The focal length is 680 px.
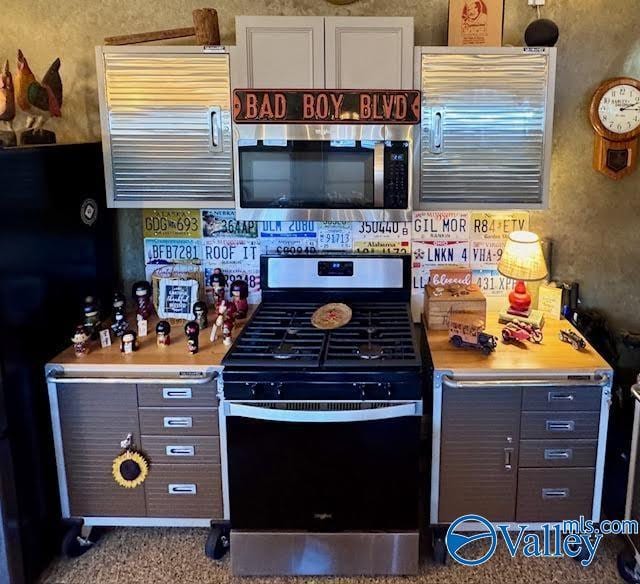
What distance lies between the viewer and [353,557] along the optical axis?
8.13ft

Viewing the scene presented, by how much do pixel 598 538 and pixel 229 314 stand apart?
67.8 inches

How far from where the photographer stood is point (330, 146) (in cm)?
262

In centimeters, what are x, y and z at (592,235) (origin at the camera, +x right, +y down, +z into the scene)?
(122, -25, 302)

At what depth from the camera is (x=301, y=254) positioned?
3072 mm

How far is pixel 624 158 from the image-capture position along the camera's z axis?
2.89 metres

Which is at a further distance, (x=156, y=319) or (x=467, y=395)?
(x=156, y=319)

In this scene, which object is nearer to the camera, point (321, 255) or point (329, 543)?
point (329, 543)

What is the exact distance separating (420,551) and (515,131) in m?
1.70

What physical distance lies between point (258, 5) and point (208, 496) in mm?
2042

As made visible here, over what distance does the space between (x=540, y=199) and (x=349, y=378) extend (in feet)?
3.62

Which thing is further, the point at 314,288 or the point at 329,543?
the point at 314,288

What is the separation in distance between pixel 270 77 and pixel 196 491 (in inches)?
63.8

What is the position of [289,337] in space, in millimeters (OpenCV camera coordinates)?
(-119, 178, 2646)

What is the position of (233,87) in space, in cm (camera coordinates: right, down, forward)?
(-34, -80, 264)

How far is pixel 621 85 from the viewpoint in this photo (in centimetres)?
282

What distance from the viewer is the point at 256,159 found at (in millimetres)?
2650

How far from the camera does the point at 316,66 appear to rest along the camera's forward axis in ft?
8.50

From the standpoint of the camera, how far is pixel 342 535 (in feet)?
8.09

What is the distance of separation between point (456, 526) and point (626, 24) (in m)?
2.16

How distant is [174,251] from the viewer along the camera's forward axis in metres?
3.12
